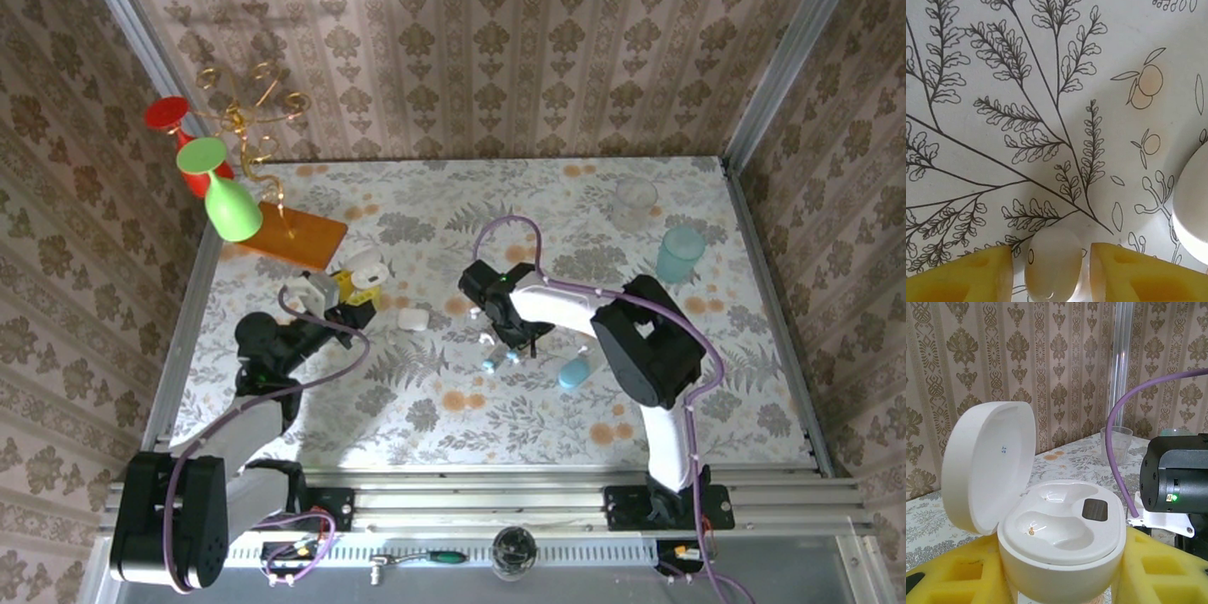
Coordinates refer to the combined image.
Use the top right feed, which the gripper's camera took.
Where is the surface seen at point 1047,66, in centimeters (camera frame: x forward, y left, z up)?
(8.1, 0.2, 2.1)

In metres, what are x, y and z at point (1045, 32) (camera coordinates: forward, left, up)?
(0.078, 0.003, 0.028)

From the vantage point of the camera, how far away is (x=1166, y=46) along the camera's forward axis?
9.5 cm

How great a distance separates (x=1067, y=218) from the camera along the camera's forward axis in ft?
0.33

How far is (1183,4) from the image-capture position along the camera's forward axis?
0.09 m

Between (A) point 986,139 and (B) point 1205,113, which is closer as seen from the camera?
(A) point 986,139

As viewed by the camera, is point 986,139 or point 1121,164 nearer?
point 986,139

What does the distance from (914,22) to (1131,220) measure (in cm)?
8.7

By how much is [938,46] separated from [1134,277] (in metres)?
0.07

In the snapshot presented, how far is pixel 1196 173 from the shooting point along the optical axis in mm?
105

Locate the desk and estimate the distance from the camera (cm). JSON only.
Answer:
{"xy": [926, 67], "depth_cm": 6.9}

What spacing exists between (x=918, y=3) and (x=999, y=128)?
32 millimetres

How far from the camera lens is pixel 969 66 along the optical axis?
7.3 centimetres

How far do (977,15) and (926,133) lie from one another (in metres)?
0.03

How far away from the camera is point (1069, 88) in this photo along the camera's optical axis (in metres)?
0.09

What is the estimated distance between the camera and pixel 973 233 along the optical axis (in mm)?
87

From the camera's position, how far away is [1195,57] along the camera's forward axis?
101 mm
